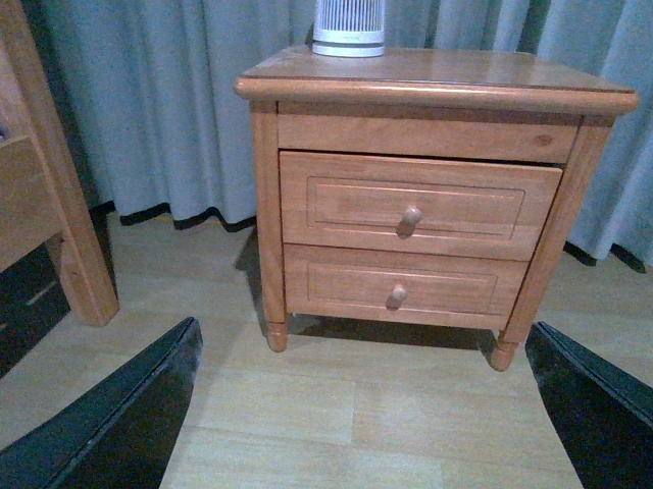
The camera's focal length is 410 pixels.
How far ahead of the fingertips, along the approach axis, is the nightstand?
41.7 cm along the approach axis.
